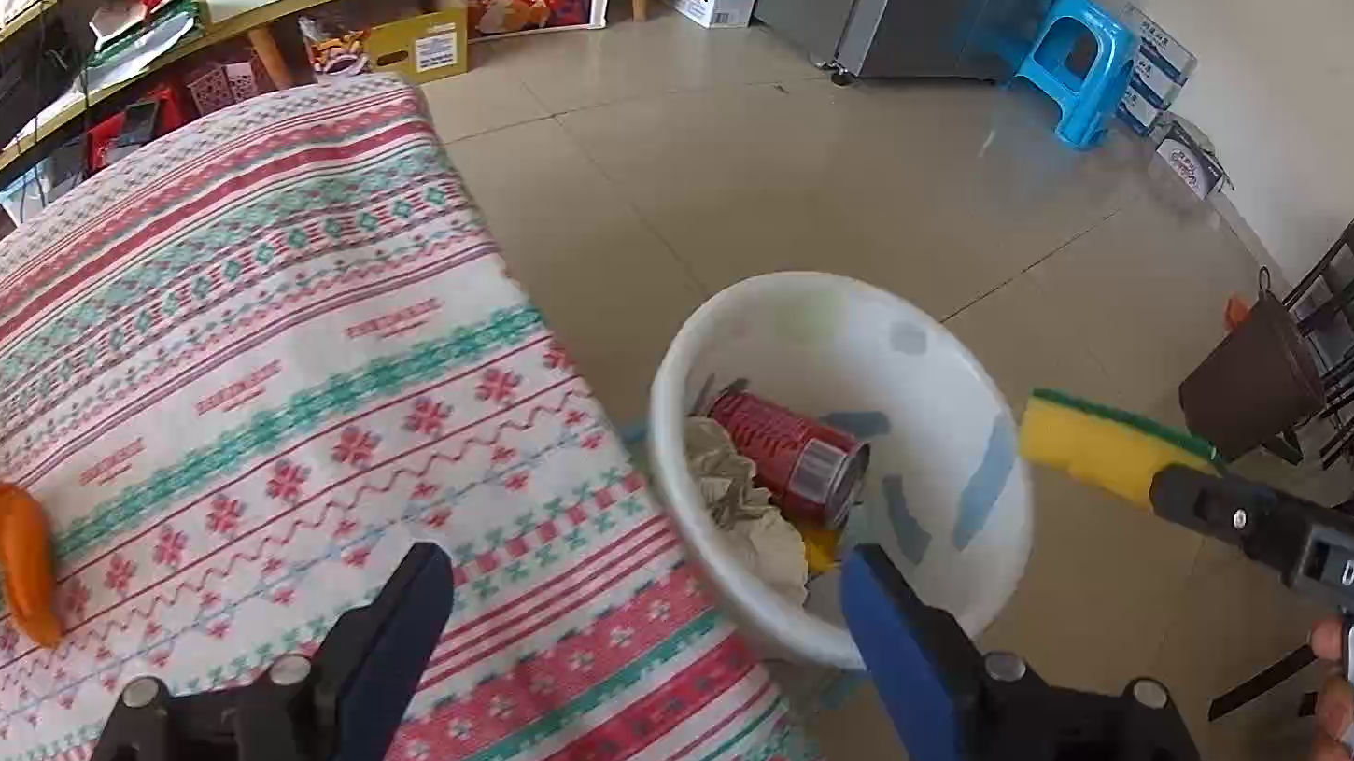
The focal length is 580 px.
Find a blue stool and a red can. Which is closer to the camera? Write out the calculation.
Blue stool: pixel (1081, 57), depth ≈ 128.8 cm
Red can: pixel (785, 449), depth ≈ 28.4 cm
Comparison: 28.4 < 128.8
Closer: red can
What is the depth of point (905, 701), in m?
0.075
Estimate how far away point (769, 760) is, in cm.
15.1
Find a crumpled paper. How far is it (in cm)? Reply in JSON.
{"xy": [745, 510], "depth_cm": 26.9}
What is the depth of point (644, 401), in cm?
58.4
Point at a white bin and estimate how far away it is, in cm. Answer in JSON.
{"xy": [950, 373], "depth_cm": 27.5}
